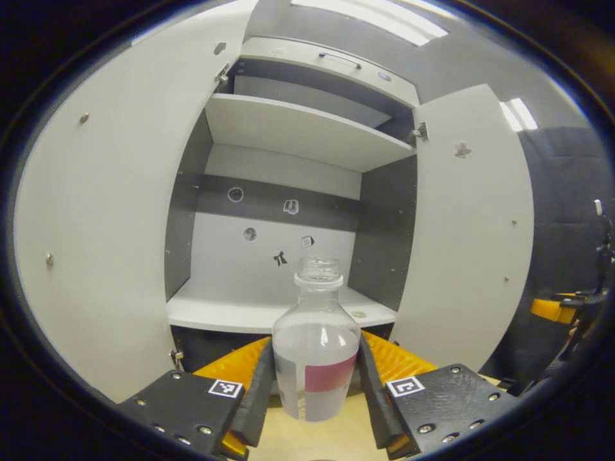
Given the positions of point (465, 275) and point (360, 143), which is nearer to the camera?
point (465, 275)

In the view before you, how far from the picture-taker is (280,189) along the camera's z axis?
0.602m

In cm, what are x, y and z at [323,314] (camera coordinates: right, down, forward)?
(1.0, 5.8, 11.6)

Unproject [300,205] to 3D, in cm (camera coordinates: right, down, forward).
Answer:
(-2.3, -8.6, 62.2)

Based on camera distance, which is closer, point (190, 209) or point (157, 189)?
point (157, 189)

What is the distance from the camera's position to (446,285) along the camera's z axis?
31.8 centimetres

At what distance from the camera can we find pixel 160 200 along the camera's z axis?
0.231 metres

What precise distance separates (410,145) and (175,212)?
596 mm

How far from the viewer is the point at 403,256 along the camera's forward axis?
1.499 feet

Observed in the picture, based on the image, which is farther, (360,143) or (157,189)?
(360,143)

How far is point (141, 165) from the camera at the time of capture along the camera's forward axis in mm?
156

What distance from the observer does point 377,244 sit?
1.858 feet

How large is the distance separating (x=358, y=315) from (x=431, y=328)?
170mm

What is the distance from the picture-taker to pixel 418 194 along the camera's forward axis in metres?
0.434

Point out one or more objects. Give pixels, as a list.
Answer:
- wooden table [308, 442]
- open cabinet [282, 307]
- uncapped clear bottle [316, 358]

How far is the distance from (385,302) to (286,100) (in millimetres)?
741

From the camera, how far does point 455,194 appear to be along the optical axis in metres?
0.333

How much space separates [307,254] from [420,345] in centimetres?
44.1
